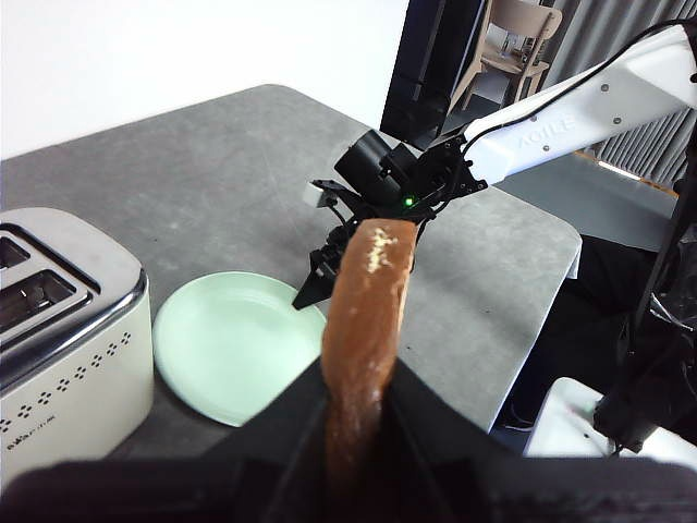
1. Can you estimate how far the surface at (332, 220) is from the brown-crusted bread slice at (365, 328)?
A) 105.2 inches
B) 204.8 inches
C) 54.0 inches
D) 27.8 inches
D
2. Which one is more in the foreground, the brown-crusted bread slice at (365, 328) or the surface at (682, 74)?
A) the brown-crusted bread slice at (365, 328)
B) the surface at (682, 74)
A
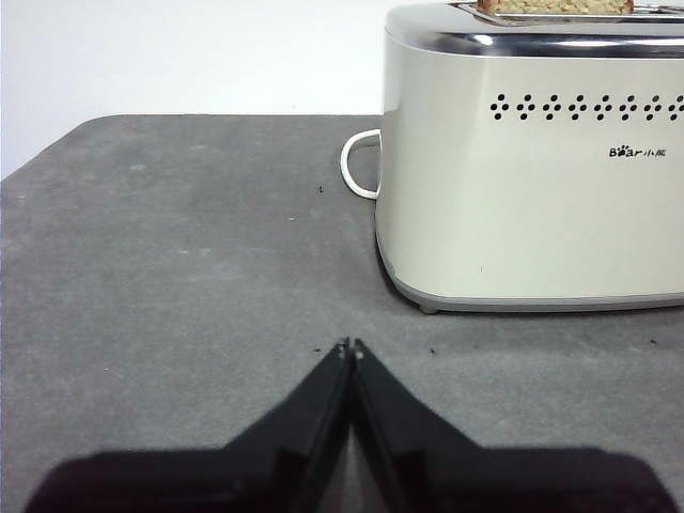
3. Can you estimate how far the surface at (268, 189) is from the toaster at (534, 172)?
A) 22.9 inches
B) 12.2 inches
B
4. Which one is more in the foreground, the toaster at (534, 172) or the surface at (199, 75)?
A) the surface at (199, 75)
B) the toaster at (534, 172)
B
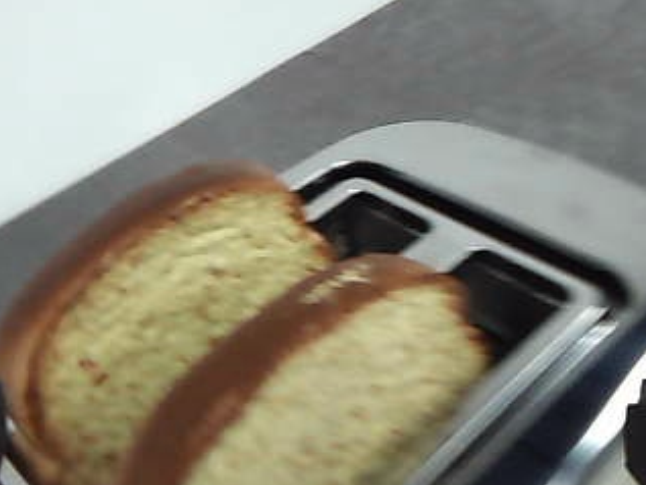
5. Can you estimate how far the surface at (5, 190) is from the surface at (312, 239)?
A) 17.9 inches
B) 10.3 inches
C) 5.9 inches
A
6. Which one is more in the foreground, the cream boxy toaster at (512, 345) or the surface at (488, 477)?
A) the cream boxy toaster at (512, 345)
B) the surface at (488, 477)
B
